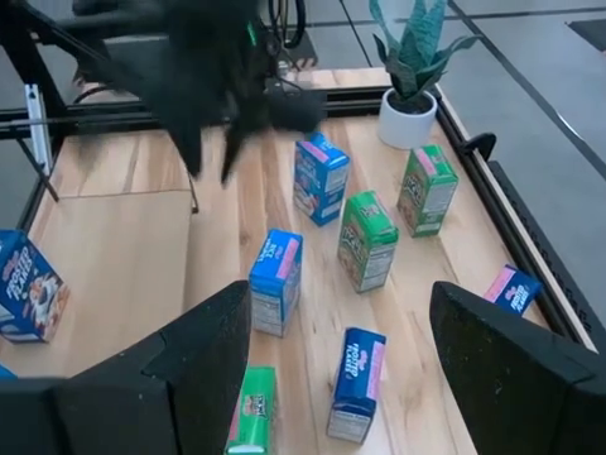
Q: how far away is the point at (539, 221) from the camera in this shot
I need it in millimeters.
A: 1901 mm.
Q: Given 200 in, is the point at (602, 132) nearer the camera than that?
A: yep
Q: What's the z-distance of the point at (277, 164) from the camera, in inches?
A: It's 29.3 in away.
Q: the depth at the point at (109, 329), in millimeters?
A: It's about 483 mm away.
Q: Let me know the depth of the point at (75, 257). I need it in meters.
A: That's 0.551 m.
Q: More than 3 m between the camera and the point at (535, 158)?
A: nope
